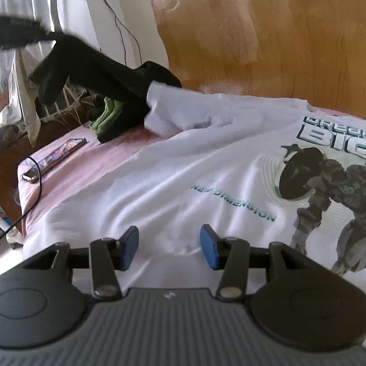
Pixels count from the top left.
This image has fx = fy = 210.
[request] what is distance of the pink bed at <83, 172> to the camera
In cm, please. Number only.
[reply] 33.6
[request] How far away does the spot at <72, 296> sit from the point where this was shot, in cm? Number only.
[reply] 4.6
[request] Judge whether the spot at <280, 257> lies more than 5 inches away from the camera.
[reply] no
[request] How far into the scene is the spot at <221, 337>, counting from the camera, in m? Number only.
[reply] 0.038
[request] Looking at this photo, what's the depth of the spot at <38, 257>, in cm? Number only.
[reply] 6.6
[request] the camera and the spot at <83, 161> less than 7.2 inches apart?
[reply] no
